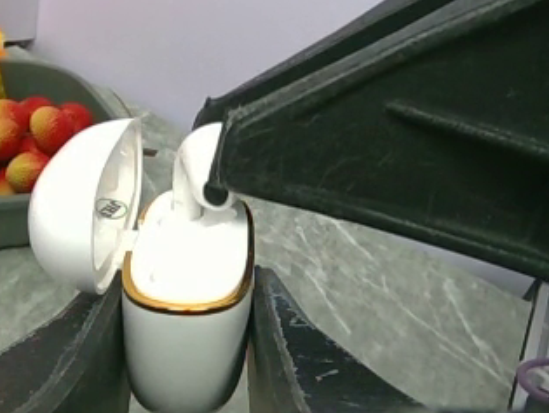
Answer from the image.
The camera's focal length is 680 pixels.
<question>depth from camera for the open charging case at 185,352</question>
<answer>About 0.112m.</answer>
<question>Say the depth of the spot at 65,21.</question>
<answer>About 0.893m.</answer>
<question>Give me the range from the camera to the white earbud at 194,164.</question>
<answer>About 0.131m.</answer>
